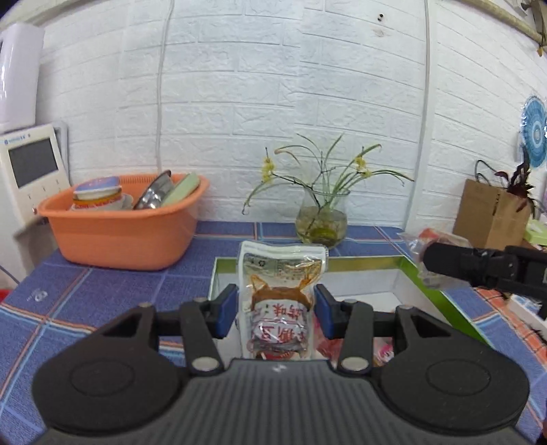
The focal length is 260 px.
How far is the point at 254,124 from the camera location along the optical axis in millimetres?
534

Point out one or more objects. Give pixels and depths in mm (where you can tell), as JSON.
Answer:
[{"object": "orange basin", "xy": [119, 226], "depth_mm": 316}, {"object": "white appliance", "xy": [30, 165]}, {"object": "plant", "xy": [320, 223], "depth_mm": 502}, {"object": "brown paper bag", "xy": [488, 215], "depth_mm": 543}, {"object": "open green box", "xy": [403, 261], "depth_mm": 352}]

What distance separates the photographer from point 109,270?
14.39 inches

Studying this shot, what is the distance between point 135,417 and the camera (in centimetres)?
3.6

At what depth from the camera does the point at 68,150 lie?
48.4 cm

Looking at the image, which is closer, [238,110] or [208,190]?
[238,110]

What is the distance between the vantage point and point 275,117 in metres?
0.533

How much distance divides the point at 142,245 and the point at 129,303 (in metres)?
0.091

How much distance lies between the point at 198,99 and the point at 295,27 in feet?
0.915

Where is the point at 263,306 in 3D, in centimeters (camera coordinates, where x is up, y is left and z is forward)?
(-4.5, 1.1, 14.1)

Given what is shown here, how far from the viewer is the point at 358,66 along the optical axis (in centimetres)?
49.6

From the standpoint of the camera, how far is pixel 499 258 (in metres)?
0.085

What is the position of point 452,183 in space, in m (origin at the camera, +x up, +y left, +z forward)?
(0.132, -0.516, 0.635)

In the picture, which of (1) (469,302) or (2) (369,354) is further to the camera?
(1) (469,302)

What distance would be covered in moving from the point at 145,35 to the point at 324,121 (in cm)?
49.3

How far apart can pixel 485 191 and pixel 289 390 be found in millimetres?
783

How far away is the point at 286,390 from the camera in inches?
2.00

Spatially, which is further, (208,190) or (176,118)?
(208,190)
